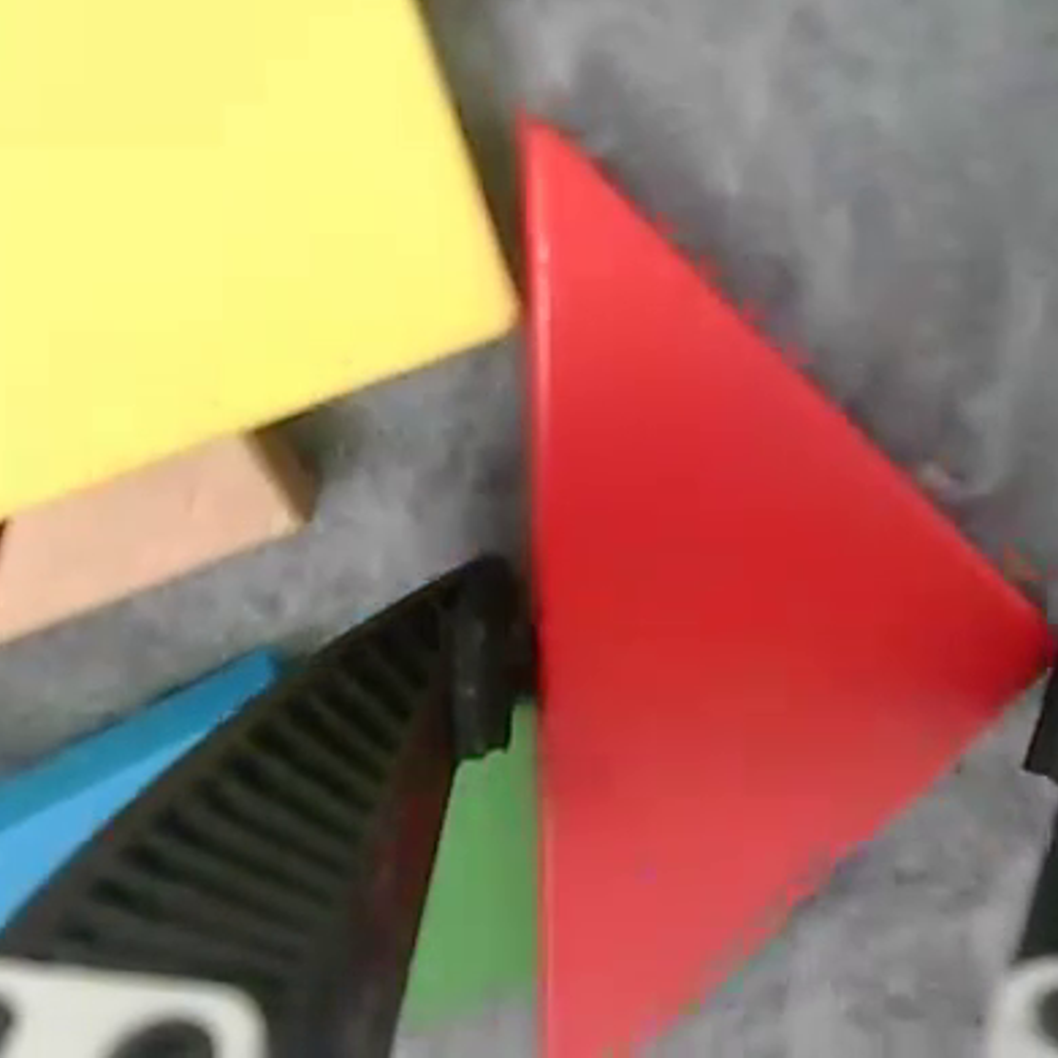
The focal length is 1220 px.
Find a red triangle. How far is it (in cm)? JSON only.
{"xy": [706, 571], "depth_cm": 10.7}
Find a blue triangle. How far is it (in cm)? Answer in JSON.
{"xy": [58, 815], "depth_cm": 11.6}
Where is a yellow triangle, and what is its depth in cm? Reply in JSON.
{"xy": [139, 215], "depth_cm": 9.0}
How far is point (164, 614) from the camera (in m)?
0.12
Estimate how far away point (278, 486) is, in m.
0.11
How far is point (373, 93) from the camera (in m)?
0.09
